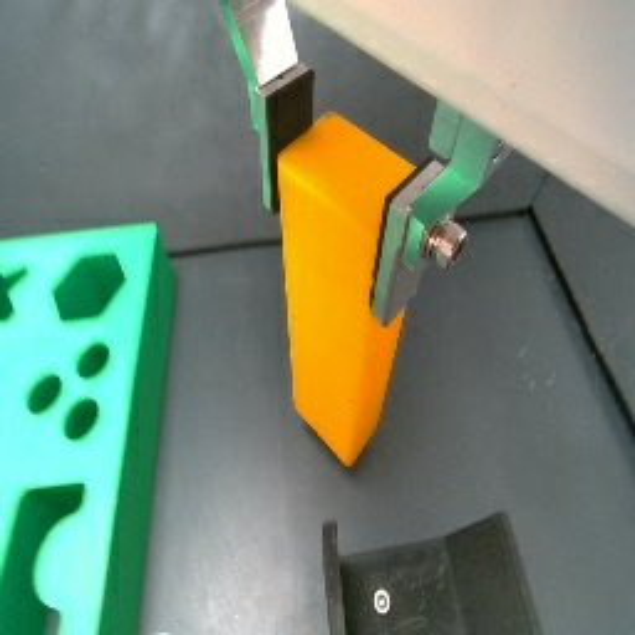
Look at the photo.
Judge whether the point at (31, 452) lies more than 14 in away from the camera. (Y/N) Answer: N.
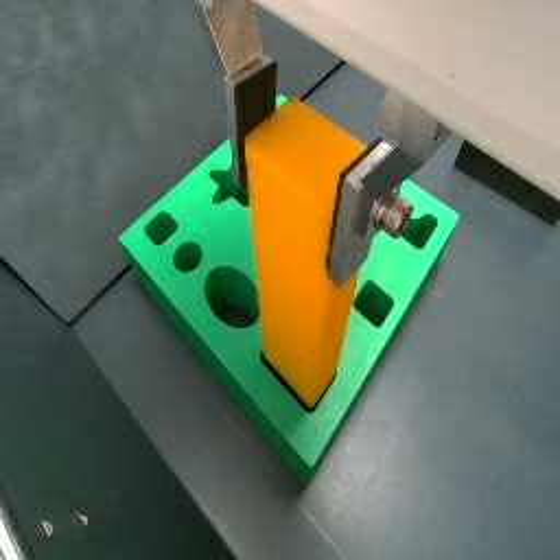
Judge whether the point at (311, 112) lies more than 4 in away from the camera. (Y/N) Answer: Y.
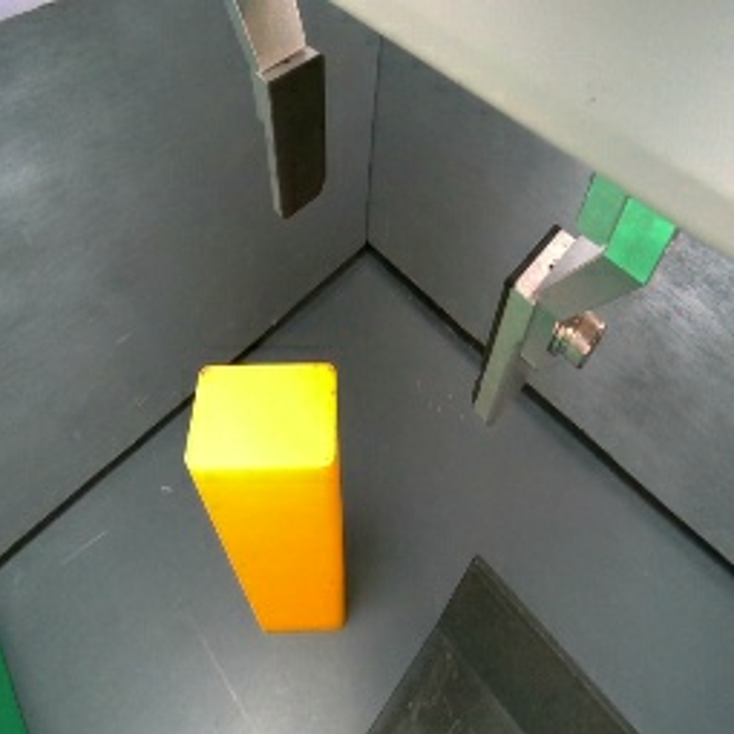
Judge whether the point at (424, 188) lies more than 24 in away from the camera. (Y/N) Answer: N.
